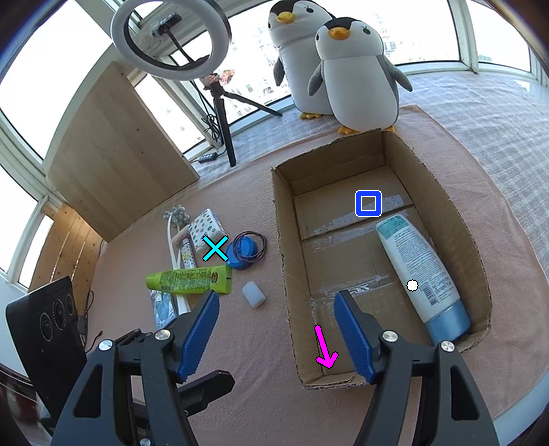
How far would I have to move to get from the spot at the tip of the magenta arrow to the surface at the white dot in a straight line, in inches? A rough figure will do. Approximately 4 inches.
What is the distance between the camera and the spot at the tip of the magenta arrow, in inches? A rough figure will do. I'd say 7 inches.
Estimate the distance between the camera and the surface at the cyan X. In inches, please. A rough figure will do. 13 inches or so.
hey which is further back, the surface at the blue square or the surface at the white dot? I'd go with the surface at the blue square.
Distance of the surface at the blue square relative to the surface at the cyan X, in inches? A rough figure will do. Estimated: 10 inches.
